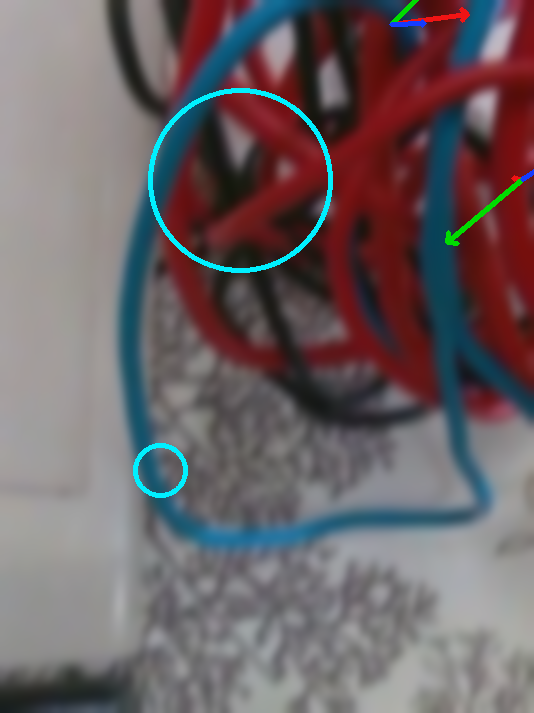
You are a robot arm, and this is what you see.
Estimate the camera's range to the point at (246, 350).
11 cm
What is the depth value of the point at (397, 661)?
12 cm
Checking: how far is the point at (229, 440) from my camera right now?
13 cm
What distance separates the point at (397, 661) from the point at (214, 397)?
4 cm
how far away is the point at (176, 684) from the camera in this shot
12 cm
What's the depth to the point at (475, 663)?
12 cm
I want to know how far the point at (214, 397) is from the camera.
13 cm
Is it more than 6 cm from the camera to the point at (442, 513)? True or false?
True
